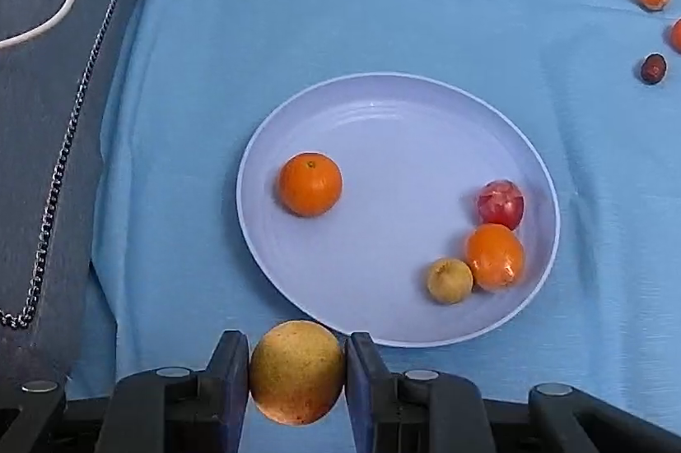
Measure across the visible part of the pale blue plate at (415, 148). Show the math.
Physical size: about 19.7 cm
Edge pixels: (241, 161), (553, 257)
Apparent size = sqrt((553 - 241)^2 + (257 - 161)^2) = 326 px
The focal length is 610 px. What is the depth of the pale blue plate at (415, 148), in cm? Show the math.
Depth = focal length * physical size / apparent size = 610 * 19.7 / 326 = 36.9 cm
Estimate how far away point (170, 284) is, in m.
0.345
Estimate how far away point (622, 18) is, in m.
0.503
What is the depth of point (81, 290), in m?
0.321
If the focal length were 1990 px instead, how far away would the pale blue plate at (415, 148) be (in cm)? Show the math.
Depth = focal length * physical size / apparent size = 1990 * 19.7 / 326 = 120.3 cm
